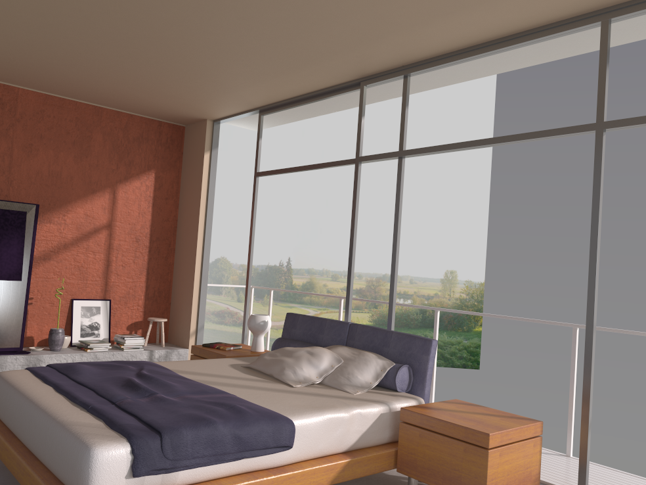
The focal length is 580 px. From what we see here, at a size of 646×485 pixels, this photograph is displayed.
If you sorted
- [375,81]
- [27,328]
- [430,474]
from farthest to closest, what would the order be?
1. [27,328]
2. [375,81]
3. [430,474]

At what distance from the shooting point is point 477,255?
24410 millimetres

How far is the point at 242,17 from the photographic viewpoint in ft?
14.0

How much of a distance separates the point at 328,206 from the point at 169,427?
21.8 meters

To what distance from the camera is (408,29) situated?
13.9ft

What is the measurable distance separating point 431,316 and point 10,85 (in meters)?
20.1

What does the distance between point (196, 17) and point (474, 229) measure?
21453 mm

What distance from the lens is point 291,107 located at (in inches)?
247

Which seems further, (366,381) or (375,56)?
(375,56)

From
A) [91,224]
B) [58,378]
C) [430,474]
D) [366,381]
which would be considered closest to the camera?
[430,474]

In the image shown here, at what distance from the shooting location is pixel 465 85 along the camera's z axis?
81.1 ft

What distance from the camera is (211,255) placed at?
79.2 ft

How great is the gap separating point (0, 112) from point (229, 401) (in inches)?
191

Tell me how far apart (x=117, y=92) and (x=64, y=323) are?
2722 millimetres

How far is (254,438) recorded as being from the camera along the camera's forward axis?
2907 mm

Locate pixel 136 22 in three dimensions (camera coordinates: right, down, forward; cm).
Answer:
(-143, -169, 449)

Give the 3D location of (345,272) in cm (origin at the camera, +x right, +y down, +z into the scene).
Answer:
(94, 125, 2425)

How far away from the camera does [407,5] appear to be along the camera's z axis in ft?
12.7

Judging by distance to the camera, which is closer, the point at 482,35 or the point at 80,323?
the point at 482,35

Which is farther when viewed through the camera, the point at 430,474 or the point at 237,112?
the point at 237,112

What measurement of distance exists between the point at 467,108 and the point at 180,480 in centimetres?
2400

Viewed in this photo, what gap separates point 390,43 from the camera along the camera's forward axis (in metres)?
4.53

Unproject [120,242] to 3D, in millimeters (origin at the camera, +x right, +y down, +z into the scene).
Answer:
(-2513, 4, 7245)
